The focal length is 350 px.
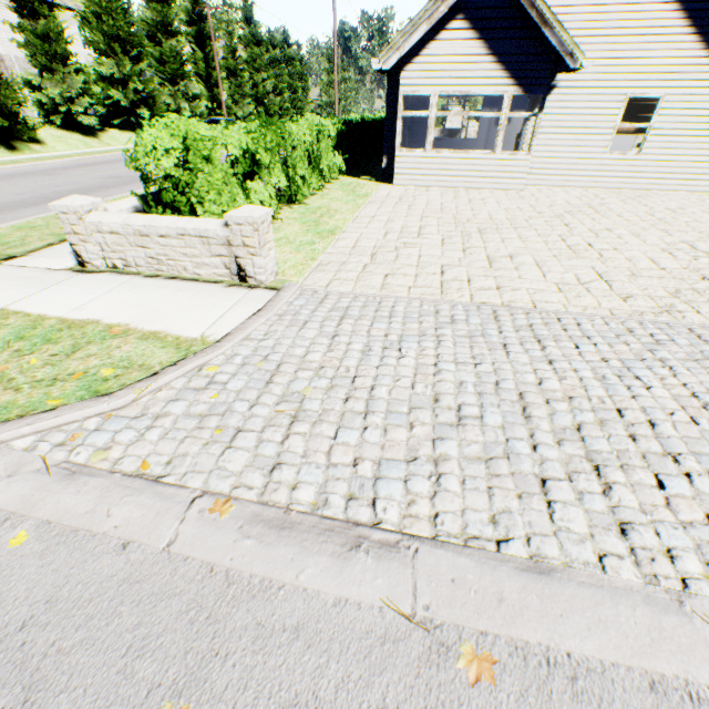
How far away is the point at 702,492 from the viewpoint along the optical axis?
2211 millimetres

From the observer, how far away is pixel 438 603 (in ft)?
5.66

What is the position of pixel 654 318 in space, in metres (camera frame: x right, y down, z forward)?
(3.59, -0.43, 4.24)

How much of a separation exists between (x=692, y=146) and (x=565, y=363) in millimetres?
12830

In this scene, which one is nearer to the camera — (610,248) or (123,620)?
(123,620)

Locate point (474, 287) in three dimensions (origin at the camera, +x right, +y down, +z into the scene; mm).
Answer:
(1682, -938, 4961)

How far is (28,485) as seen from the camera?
7.38 feet

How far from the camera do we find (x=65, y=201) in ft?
15.4

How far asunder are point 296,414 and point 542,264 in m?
5.00

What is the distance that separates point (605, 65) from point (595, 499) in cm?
1345

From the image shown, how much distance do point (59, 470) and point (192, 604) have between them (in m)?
1.40

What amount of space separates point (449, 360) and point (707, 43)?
13583 mm

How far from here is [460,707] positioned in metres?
1.42

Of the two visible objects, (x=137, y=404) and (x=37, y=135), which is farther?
(x=37, y=135)

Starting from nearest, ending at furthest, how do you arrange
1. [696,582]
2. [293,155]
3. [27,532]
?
1. [696,582]
2. [27,532]
3. [293,155]

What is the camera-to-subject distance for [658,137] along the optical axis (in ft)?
35.5

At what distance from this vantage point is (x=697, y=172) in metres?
11.1

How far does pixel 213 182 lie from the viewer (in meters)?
5.23

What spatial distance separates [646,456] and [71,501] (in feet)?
12.3

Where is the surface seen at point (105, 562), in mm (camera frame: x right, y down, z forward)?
(-1315, 1098, 1874)

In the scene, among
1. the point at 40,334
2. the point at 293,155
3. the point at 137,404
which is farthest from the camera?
the point at 293,155

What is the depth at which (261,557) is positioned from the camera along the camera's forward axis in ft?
6.23

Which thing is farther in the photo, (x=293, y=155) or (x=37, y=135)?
(x=37, y=135)
